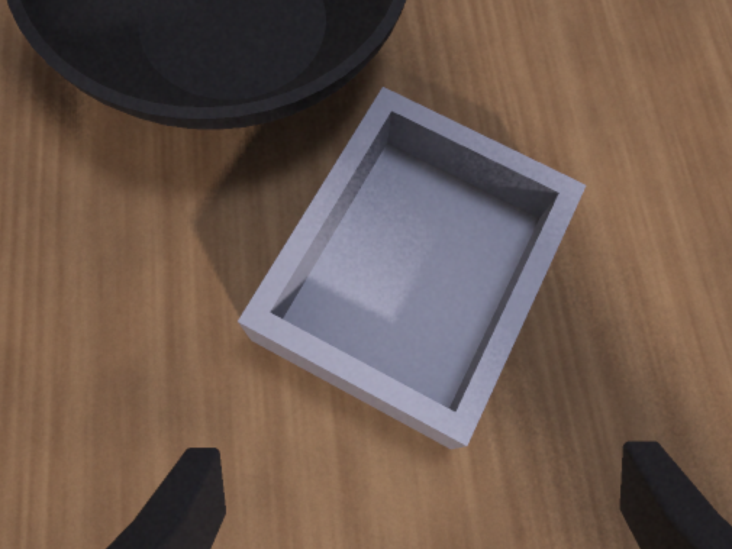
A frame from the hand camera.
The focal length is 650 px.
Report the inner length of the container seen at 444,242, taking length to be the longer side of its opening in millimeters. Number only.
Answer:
95
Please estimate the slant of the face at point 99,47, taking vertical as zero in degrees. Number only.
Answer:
42
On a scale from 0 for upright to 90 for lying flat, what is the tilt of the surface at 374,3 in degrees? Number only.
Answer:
36
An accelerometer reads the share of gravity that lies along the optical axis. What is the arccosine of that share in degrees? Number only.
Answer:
17
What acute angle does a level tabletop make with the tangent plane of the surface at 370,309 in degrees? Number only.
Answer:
0
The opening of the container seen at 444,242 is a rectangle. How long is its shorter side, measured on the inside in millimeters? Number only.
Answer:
74
